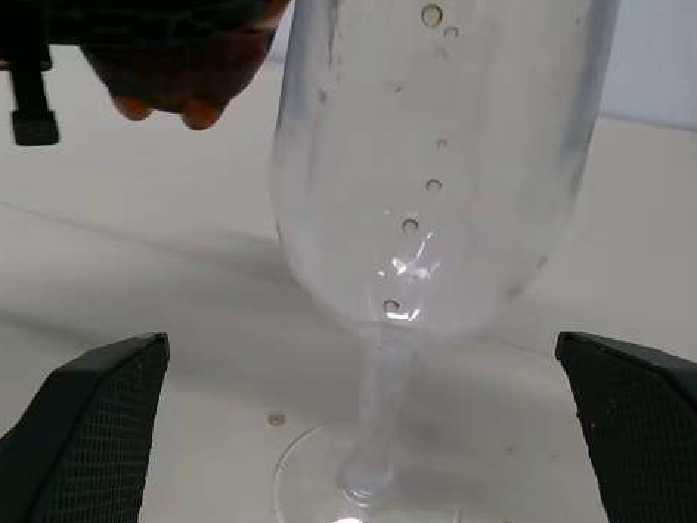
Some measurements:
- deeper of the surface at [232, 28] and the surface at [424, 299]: The surface at [232, 28]
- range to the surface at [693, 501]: 70 mm
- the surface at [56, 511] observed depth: 57 mm
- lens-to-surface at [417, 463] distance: 229 mm
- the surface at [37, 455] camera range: 58 mm
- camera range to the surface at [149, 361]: 91 mm
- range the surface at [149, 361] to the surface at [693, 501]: 77 mm
